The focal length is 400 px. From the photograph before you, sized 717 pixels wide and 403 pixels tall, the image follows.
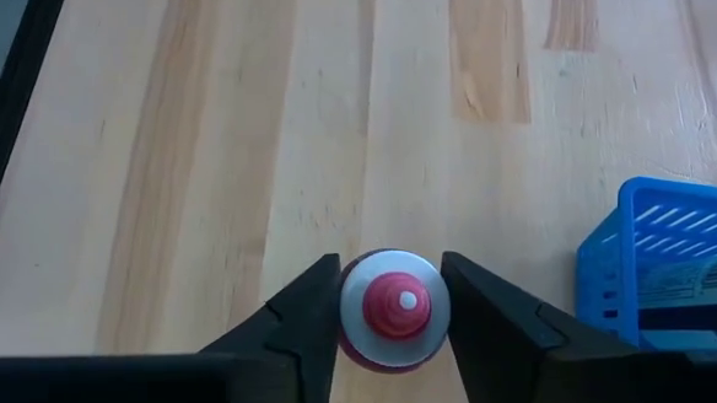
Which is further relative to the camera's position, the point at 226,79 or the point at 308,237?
the point at 226,79

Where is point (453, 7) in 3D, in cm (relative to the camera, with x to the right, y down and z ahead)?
(5.6, -11.5, 23.8)

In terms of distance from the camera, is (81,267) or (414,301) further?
(81,267)

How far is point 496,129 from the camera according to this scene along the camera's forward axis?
0.213 m

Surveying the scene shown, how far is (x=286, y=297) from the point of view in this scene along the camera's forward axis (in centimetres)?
7.8

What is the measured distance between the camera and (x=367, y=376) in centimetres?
17.7

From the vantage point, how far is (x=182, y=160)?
21.0 centimetres

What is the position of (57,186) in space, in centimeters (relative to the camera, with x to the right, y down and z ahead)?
(-15.5, -0.8, 20.6)

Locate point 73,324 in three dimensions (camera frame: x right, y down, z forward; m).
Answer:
(-0.133, 0.057, 0.185)

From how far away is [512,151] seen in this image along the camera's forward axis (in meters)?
0.209

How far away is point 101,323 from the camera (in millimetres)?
185

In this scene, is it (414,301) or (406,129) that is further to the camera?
(406,129)

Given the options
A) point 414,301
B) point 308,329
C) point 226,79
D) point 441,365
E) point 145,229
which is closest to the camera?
point 308,329

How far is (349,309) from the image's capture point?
0.093 m

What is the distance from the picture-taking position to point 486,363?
0.077 m

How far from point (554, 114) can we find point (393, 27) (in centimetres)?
10.3

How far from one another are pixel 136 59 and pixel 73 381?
0.239 meters

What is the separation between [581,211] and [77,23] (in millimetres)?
300

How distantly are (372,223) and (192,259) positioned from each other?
89mm

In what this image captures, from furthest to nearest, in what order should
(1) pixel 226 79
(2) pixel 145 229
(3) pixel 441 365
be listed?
(1) pixel 226 79 → (2) pixel 145 229 → (3) pixel 441 365

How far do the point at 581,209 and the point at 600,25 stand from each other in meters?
0.116

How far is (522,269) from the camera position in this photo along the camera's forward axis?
19.1 centimetres

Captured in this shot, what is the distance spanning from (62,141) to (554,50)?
0.904 feet
